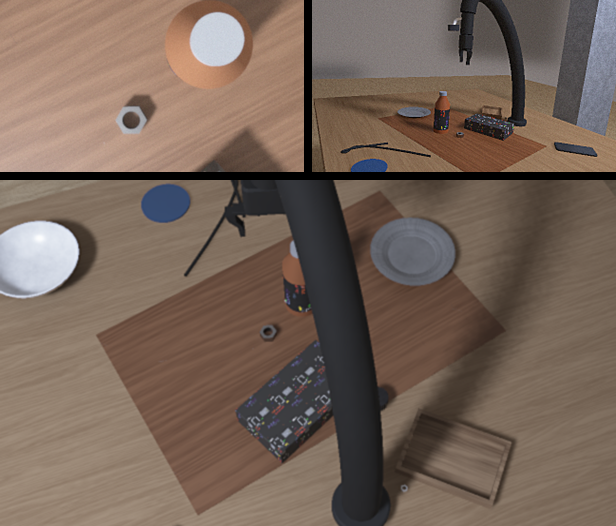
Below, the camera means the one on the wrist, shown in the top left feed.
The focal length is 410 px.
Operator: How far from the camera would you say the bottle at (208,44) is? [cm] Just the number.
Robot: 23.2
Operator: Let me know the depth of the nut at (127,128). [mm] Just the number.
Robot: 388
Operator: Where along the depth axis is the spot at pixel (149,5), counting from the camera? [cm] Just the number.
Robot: 39.6
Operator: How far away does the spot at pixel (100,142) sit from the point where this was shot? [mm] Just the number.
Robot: 403
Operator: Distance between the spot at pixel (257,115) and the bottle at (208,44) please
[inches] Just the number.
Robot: 7.3
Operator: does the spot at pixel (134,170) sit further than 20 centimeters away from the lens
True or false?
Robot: True.
